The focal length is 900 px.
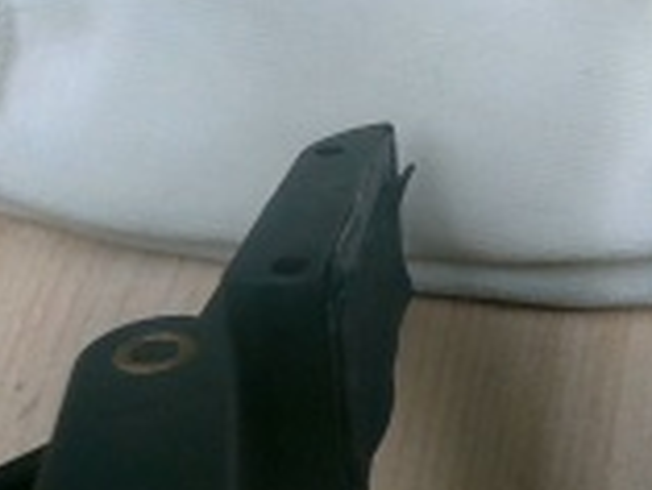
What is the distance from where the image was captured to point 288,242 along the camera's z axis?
79mm

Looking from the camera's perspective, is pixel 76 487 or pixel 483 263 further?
pixel 483 263

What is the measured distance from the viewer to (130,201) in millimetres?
118

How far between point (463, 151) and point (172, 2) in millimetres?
45

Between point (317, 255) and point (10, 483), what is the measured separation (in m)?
0.028

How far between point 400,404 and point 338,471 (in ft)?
0.106

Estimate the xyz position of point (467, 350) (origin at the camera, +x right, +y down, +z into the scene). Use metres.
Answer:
(0.017, 0.013, 0.108)

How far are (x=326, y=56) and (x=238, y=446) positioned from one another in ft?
0.182

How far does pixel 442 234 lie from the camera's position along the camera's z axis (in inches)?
4.17

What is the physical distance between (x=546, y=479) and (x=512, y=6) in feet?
0.179

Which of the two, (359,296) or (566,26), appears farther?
(566,26)

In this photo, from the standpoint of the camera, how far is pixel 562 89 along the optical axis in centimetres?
9.8

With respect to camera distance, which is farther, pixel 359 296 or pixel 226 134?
pixel 226 134

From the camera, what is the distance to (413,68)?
103 millimetres

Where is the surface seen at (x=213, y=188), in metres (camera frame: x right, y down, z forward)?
(-0.012, -0.007, 0.109)

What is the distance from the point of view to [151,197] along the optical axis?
11.7 cm

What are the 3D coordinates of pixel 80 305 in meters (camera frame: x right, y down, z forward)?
(-0.029, 0.007, 0.122)

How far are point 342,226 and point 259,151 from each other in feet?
0.098

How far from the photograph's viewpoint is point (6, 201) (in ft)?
0.405

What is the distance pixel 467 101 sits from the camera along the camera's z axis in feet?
0.331

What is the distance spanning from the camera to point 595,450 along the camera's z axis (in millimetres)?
100
